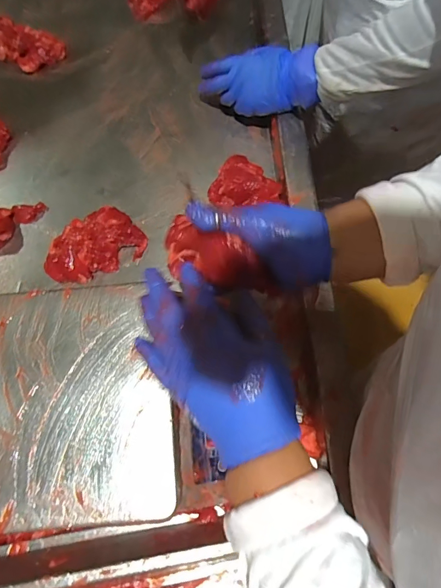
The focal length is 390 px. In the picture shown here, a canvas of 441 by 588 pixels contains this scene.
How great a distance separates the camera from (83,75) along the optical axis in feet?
2.185

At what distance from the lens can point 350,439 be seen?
42.5cm

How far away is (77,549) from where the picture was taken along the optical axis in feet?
1.296

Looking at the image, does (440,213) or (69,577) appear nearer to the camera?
(440,213)

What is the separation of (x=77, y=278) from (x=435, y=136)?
591 millimetres

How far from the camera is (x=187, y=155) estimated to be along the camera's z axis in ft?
2.002

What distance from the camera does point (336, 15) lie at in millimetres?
577

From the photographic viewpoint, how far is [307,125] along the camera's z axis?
78.6cm

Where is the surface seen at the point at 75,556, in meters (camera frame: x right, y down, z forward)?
(-0.150, 0.272, 0.387)

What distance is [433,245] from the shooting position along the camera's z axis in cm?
33.5

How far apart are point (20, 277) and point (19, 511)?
321 millimetres

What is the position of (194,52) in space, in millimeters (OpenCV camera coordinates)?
(-45, -410, 673)

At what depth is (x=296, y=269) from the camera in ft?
1.203

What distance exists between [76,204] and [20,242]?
99mm

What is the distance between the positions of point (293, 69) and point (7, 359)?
501mm

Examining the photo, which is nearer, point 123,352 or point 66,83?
point 123,352

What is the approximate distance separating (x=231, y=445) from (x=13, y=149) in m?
0.598

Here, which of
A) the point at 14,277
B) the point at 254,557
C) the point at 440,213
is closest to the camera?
the point at 254,557

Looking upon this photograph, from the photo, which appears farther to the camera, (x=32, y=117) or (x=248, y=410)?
(x=32, y=117)

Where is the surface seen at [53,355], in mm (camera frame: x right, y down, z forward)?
(-166, 61, 379)

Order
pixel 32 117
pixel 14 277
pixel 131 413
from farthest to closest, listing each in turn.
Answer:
1. pixel 32 117
2. pixel 14 277
3. pixel 131 413

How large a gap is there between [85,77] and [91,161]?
0.544ft

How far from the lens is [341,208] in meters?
0.350
